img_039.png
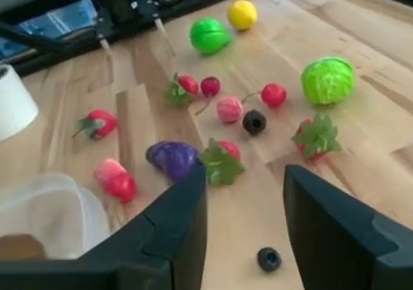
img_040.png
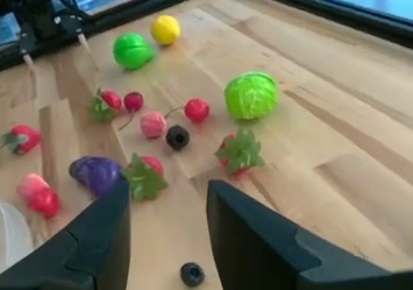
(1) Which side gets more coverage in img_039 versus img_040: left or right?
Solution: left
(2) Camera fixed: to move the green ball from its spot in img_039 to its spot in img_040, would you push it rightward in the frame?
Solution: no
